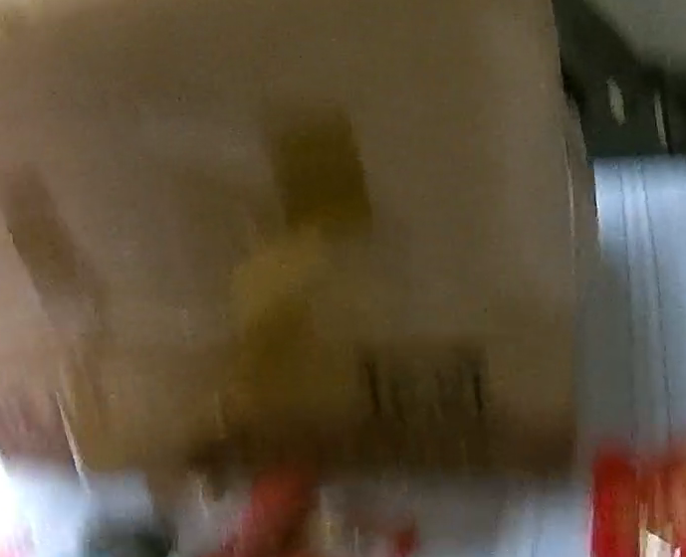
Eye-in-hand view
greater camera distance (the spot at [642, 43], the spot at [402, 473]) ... the spot at [642, 43]
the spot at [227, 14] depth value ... 18.9 centimetres
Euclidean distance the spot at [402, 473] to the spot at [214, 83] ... 16.6 centimetres
